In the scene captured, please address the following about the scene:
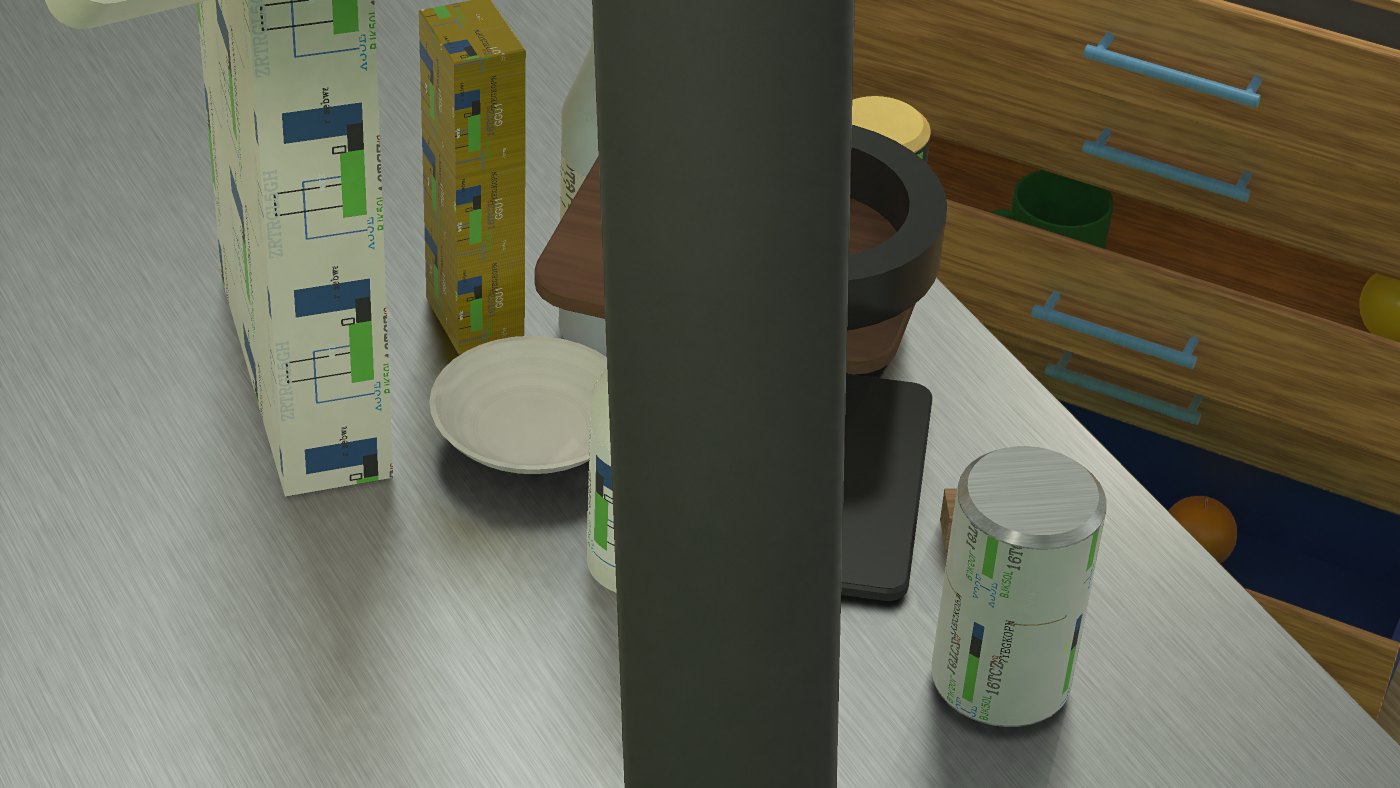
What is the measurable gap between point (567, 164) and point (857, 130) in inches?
13.20

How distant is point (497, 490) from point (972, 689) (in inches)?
10.65

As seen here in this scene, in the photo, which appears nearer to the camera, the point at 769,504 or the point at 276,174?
the point at 769,504

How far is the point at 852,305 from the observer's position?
0.985 metres

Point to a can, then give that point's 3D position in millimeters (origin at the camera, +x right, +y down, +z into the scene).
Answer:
(1017, 585), at (139, 84, 1170)

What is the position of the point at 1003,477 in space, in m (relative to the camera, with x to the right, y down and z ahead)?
(0.134, 0.037, 1.182)

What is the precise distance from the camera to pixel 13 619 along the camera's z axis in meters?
1.257

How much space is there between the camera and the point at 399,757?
1203 mm

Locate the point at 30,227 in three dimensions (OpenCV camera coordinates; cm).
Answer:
(-37.3, -9.3, 148.6)

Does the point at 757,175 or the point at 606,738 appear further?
the point at 606,738

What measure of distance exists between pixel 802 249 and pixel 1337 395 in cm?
166.0

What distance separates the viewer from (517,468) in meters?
1.320

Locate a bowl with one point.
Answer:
(519,403)

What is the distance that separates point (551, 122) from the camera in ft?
5.205

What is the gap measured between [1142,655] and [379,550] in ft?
1.220

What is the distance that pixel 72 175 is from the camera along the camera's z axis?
152.5 centimetres

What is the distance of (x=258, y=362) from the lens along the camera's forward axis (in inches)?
52.93

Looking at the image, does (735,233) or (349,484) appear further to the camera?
(349,484)

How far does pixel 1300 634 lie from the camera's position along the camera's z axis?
2343 mm
